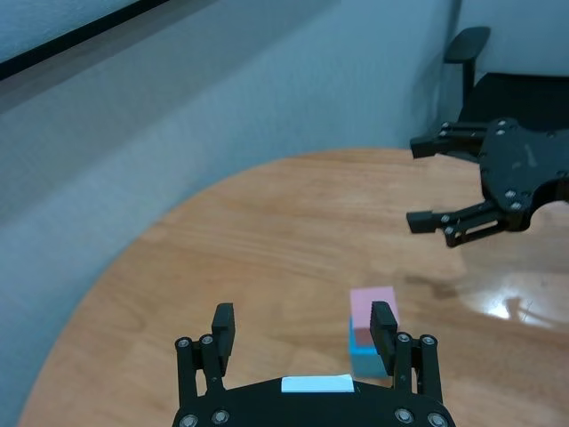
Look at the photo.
1. In this picture, how far from the camera is point x=293, y=92? Spell it out.
sixty-five centimetres
2. Point x=30, y=161 is less than 20 centimetres from camera, true? Yes or no?
no
3. How far from the camera would you say point x=257, y=294 is? Spell it out.
thirty-seven centimetres
4. depth check: point x=500, y=149 vs point x=140, y=38, which is farther
point x=140, y=38
5. Estimate the camera's range to point x=482, y=300. Spell it out.
thirty-one centimetres
6. What distance separates point x=93, y=124 from the camera? Spell it out.
thirty-nine centimetres
7. what is distance between point x=140, y=38 and point x=482, y=300
Spell it out.
forty-six centimetres
